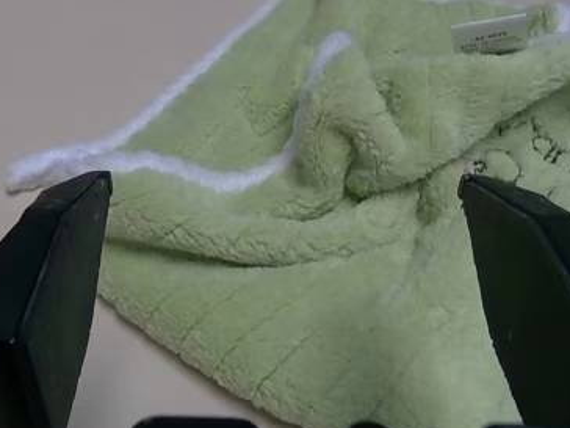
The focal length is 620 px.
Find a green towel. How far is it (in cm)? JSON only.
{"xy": [285, 248], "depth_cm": 21.5}
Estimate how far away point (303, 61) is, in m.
0.294
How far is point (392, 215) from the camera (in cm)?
22.3
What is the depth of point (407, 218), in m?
0.225
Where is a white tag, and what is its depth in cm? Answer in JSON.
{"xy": [505, 33], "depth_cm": 22.9}
